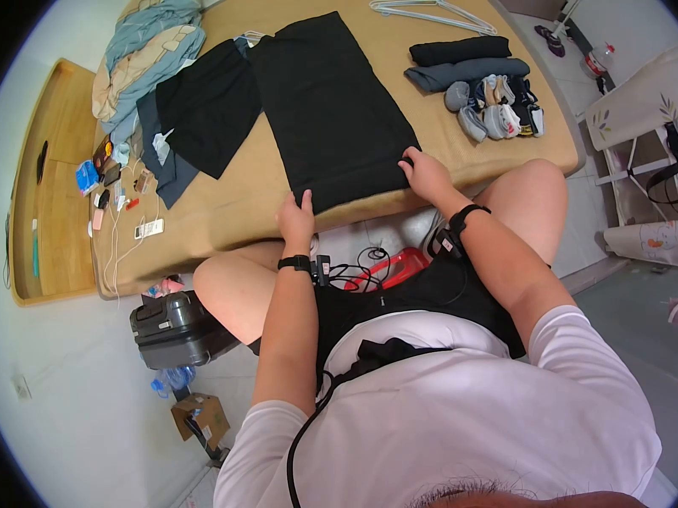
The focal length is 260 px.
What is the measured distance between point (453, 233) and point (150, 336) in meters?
0.826

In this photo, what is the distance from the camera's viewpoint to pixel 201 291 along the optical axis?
536 millimetres

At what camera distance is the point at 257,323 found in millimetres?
504

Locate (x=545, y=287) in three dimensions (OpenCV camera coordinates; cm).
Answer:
(28.9, 4.7, 27.9)

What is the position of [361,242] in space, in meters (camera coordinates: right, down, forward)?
(0.088, -0.045, 1.004)

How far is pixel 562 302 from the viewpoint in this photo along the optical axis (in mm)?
256

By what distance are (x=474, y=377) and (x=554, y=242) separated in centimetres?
33.2

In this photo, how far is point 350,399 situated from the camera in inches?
11.22

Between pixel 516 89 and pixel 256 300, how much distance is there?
2.739 ft

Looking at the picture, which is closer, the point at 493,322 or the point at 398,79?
the point at 493,322

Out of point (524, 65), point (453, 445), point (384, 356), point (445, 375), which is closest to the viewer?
point (453, 445)

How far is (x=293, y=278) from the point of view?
48.8 cm

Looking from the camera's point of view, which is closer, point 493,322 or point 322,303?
point 493,322

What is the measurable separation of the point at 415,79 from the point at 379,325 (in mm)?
583

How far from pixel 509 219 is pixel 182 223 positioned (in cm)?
82.3

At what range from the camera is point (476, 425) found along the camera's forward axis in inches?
7.52

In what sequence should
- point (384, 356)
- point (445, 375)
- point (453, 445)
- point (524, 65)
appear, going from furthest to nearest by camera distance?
1. point (524, 65)
2. point (384, 356)
3. point (445, 375)
4. point (453, 445)

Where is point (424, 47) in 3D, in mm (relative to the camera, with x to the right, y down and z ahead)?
(207, -542, 491)

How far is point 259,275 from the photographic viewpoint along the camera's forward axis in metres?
0.525

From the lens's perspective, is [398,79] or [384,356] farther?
[398,79]

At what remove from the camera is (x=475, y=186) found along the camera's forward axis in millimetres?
557

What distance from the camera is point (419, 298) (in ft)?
1.551

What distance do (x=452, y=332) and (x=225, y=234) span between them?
599mm
